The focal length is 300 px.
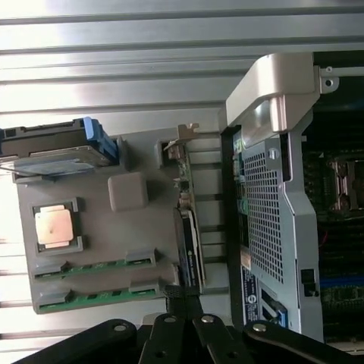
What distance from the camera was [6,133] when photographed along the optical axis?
0.217 metres

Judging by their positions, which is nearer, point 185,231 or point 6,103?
point 185,231

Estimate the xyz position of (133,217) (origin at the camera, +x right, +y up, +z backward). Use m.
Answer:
(-0.061, -0.044, -0.368)

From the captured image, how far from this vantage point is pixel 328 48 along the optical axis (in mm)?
408

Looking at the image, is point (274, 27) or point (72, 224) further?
point (274, 27)

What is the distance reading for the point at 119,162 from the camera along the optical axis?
0.334 m

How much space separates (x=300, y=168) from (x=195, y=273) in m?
0.144

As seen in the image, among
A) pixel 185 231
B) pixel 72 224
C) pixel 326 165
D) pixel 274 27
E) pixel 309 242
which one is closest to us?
pixel 309 242

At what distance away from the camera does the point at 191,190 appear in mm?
301

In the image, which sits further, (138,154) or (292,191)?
(138,154)

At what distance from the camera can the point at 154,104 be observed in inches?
15.14

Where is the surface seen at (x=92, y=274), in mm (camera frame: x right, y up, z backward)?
(-110, -114, -360)

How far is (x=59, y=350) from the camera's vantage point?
0.267 feet

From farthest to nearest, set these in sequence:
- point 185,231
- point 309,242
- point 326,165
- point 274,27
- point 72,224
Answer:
point 274,27
point 326,165
point 72,224
point 185,231
point 309,242

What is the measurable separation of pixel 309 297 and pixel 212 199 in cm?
18.7

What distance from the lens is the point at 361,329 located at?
0.371 m

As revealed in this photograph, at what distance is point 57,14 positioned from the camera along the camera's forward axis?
1.247 feet

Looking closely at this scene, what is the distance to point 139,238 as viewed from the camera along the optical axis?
1.204 ft

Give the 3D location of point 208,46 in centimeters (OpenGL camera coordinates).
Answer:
(3.4, 17.7, -39.4)

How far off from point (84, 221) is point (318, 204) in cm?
28.9

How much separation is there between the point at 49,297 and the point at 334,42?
1.607ft

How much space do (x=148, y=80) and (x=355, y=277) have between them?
355mm

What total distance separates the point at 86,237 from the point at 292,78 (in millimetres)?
283
